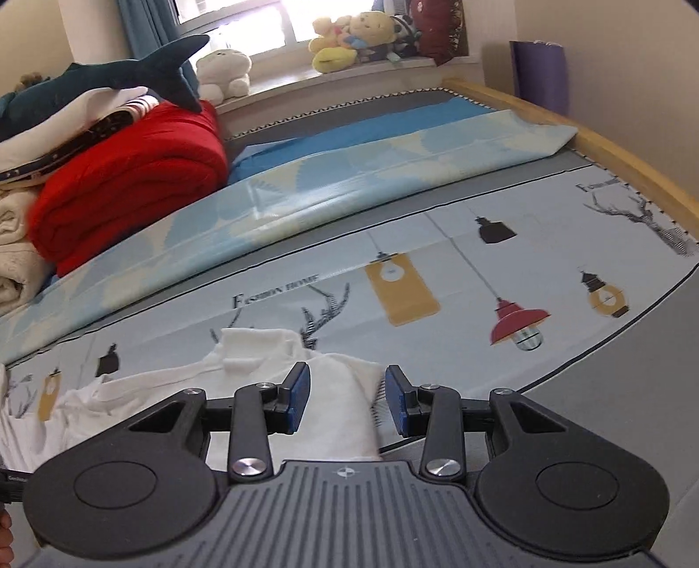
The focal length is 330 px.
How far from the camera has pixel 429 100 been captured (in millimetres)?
978

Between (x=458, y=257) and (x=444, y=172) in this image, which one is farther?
(x=444, y=172)

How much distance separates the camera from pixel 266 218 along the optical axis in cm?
56.6

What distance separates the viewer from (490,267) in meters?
0.39

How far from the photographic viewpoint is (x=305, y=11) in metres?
1.45

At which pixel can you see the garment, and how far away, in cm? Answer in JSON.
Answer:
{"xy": [337, 395], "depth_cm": 27.8}

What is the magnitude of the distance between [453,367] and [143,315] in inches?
18.50

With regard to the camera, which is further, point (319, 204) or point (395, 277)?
point (319, 204)

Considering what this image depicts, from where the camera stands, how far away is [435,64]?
103.1 centimetres

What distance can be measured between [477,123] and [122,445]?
2.910ft

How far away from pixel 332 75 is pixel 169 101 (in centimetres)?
58.3

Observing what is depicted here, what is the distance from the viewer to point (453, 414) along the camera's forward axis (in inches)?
3.07

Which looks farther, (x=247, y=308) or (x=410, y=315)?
(x=247, y=308)

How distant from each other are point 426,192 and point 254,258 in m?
0.31

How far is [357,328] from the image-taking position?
364 millimetres

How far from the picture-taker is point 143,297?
1.641 ft

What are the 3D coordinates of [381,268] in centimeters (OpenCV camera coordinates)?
(4.1, -2.0, 42.7)

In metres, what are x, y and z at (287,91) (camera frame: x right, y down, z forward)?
(-0.220, -0.686, 1.019)
